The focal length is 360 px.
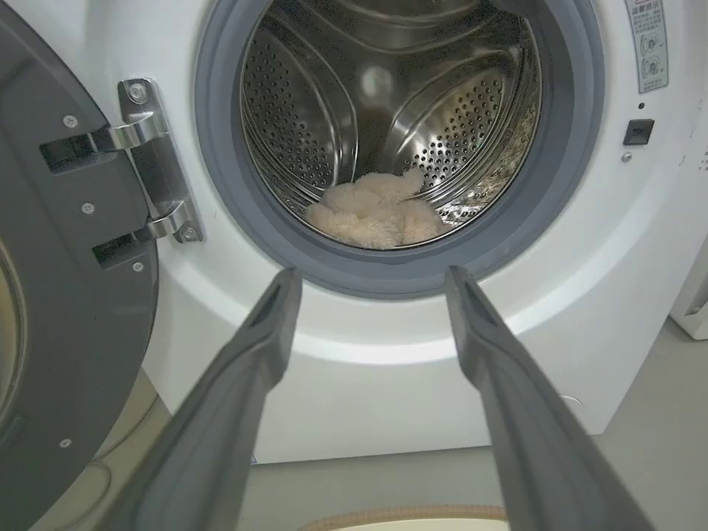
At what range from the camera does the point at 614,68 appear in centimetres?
26.7

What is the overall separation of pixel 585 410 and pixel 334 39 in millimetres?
673

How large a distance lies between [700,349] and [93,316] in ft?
3.21

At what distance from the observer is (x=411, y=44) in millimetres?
570

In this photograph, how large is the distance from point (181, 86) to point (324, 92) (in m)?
0.37

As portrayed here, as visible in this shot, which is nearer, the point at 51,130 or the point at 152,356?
the point at 51,130

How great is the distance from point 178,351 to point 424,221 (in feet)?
1.14

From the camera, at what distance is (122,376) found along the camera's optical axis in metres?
0.32

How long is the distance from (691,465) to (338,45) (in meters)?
0.85

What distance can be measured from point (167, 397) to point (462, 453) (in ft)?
1.41

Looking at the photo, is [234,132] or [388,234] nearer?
[234,132]

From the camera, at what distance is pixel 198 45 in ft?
0.88

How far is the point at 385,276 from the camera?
39.6cm

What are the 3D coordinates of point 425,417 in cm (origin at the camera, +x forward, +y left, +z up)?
(49.1, -9.6, -20.6)

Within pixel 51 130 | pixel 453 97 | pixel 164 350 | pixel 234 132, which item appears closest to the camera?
pixel 51 130

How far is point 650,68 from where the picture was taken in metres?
0.27

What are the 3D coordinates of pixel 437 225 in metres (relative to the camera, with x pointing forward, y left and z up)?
(0.508, -0.118, 0.057)

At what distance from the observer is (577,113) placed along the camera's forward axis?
28.5 centimetres

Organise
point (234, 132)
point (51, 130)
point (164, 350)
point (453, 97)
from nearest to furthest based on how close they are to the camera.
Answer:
point (51, 130)
point (234, 132)
point (164, 350)
point (453, 97)

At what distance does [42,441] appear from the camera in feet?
0.94

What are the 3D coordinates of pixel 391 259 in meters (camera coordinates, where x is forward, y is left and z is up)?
(0.446, -0.046, 0.008)

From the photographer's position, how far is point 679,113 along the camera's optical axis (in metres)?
0.28

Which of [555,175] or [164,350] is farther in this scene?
[164,350]
